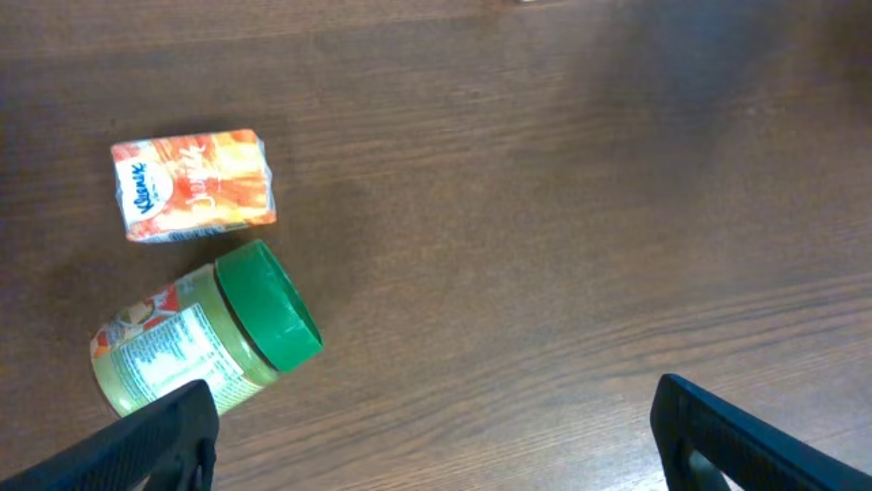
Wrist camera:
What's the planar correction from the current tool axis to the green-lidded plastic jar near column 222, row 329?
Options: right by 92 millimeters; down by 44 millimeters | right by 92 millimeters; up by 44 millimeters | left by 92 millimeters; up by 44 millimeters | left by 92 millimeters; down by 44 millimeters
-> left by 92 millimeters; down by 44 millimeters
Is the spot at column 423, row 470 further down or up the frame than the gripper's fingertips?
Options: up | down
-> down
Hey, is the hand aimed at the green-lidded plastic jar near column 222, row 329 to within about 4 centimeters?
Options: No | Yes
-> No
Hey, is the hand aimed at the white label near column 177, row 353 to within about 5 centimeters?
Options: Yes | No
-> No
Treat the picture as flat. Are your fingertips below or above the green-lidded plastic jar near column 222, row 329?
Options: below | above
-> below
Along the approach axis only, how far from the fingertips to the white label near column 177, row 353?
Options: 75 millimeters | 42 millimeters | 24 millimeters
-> 75 millimeters
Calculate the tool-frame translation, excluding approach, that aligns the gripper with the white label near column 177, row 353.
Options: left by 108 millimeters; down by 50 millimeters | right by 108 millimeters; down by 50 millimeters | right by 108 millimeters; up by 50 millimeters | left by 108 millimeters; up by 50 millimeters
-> left by 108 millimeters; down by 50 millimeters
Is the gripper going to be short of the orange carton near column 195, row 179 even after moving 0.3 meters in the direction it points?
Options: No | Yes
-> No
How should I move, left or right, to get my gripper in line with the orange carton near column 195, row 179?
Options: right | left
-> left
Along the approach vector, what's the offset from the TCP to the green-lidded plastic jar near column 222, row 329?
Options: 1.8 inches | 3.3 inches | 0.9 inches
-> 3.3 inches
